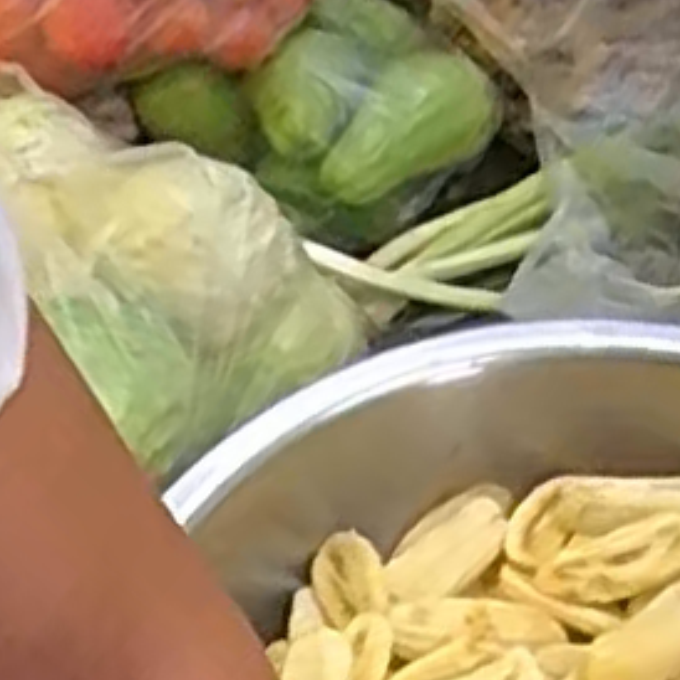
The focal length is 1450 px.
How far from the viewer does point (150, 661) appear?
39.4 centimetres

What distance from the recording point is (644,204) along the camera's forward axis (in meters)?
0.818

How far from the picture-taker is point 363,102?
0.841 meters

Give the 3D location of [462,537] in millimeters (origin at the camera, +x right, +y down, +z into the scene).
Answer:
(61, 97, 712)

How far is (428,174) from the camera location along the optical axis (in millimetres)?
896

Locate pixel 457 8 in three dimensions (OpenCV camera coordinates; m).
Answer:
(0.071, -0.200, 0.867)

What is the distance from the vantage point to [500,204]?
2.828 ft

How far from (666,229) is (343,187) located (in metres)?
0.196

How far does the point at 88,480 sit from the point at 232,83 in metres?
0.525

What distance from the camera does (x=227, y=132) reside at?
0.876 meters

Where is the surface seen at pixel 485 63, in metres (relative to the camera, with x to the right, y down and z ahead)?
(0.089, -0.171, 0.885)

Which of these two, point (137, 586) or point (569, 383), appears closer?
point (137, 586)

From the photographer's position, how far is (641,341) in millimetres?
705

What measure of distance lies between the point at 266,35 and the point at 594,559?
35.7cm

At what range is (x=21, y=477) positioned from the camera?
37.5 cm

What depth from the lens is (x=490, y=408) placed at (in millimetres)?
767

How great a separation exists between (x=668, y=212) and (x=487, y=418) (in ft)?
0.526

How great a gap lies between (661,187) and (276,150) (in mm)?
227

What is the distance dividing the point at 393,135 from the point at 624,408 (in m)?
0.236
